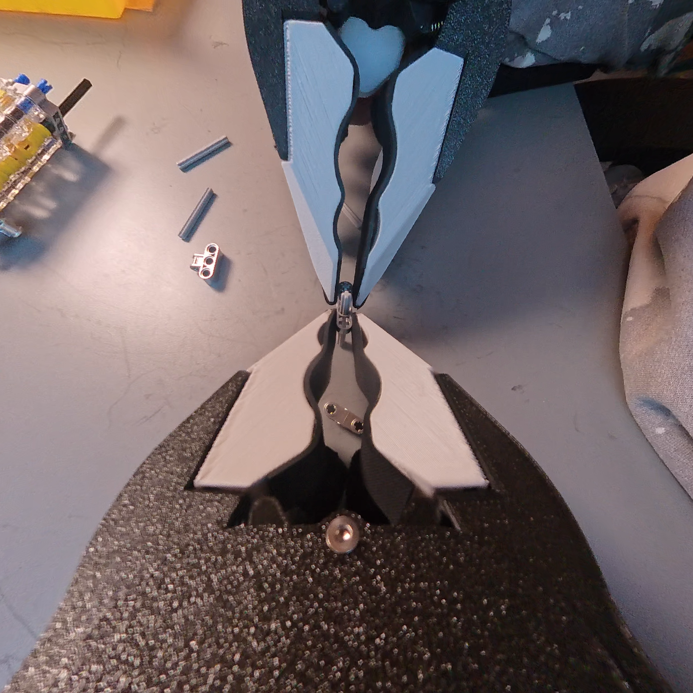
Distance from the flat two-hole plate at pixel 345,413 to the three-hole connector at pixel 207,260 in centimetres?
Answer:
12.0
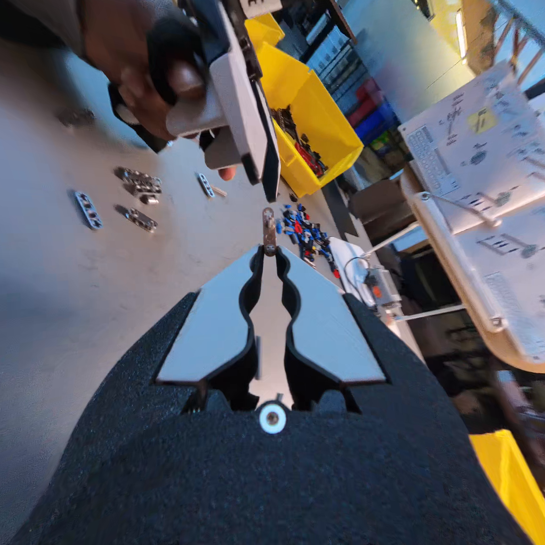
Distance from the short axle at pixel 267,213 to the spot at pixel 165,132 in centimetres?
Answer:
13.2
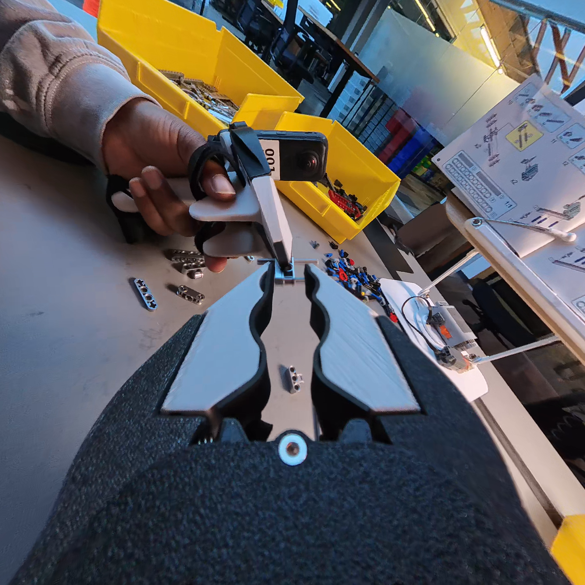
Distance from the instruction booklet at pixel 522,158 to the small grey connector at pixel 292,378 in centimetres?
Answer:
38.0
